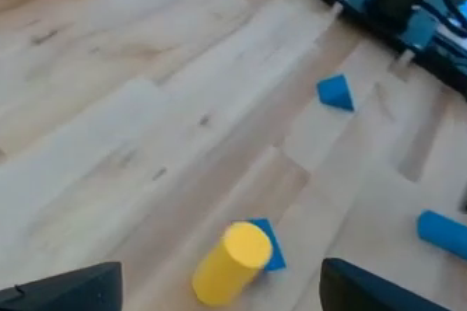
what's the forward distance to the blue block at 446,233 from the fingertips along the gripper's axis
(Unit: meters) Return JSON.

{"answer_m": 0.265}

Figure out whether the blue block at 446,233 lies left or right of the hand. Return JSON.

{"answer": "right"}

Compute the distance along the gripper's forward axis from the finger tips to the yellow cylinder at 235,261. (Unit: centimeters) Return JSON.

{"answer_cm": 13.4}

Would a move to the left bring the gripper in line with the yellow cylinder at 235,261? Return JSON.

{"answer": false}

